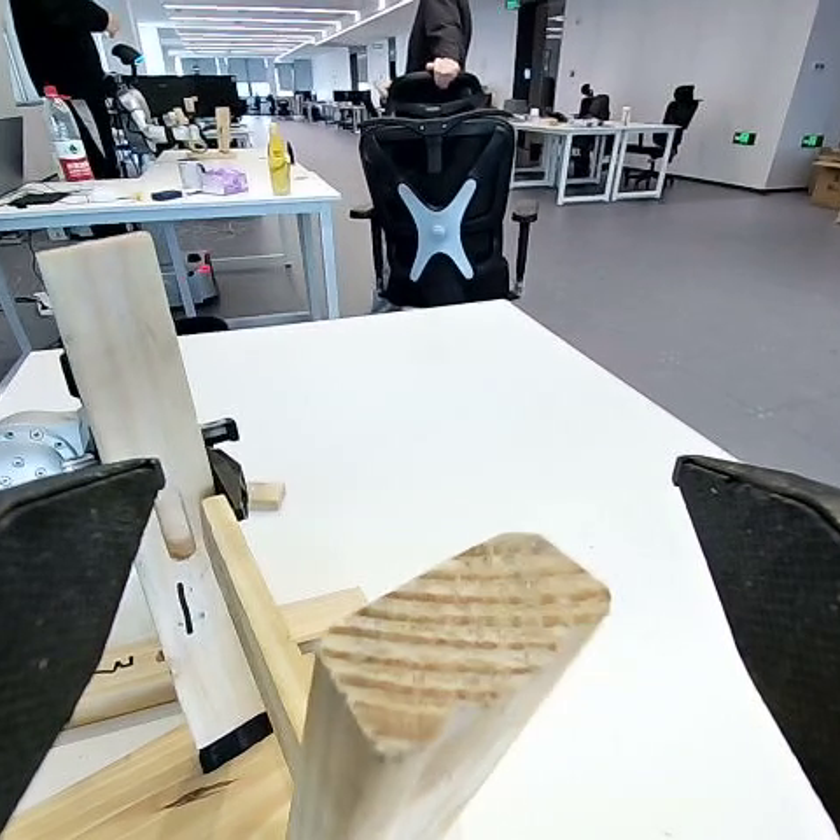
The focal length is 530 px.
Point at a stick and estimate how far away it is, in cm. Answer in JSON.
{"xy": [429, 681], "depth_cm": 7.8}
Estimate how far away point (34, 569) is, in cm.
6.8
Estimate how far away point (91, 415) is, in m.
0.215
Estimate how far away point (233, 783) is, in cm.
25.9
